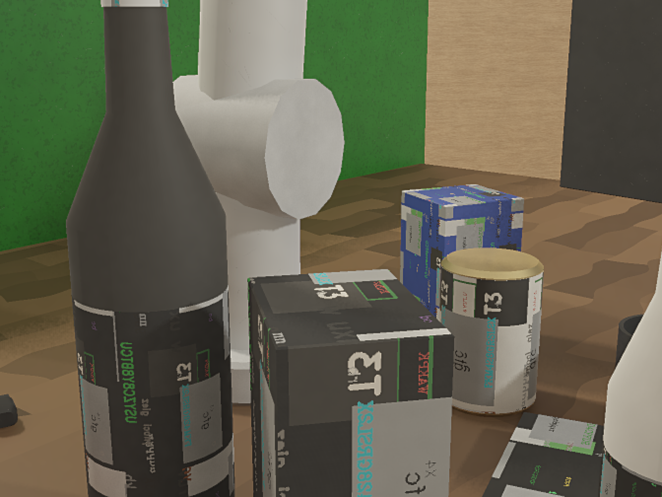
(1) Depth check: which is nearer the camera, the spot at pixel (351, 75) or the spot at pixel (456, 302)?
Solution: The spot at pixel (456, 302)
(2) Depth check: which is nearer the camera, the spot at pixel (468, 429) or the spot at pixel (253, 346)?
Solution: The spot at pixel (253, 346)
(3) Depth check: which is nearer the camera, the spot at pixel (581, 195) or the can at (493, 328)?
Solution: The can at (493, 328)
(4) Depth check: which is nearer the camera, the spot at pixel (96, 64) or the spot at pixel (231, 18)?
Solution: The spot at pixel (231, 18)
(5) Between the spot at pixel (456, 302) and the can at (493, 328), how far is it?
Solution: About 3.2 centimetres
